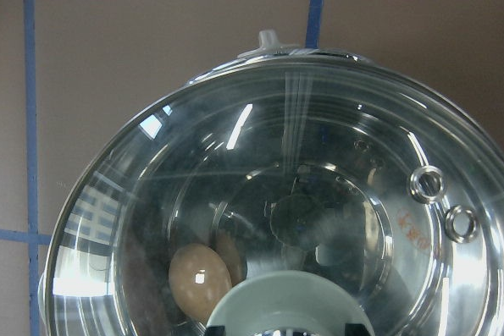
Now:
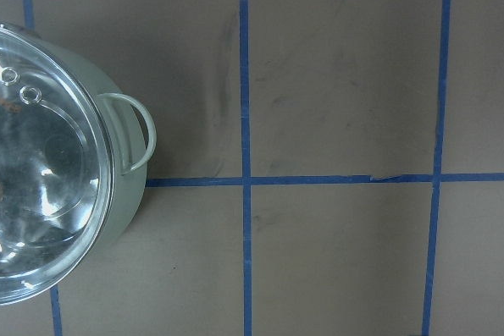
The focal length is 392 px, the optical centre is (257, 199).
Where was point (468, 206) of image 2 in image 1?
out of view
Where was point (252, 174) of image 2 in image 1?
out of view
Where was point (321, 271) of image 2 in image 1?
out of view
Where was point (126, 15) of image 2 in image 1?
[460, 44]
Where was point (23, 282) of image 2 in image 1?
out of view
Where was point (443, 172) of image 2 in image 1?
out of view
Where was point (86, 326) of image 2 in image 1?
out of view
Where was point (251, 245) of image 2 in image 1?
out of view
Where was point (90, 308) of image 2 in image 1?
out of view
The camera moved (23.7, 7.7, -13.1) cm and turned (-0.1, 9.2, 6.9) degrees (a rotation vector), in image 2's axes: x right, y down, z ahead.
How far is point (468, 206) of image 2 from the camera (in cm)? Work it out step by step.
In image 1: out of view, so can't triangulate
Depth by eye ~ 49.9 cm
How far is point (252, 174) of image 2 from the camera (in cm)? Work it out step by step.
In image 1: out of view, so can't triangulate
Depth by eye ~ 48.0 cm
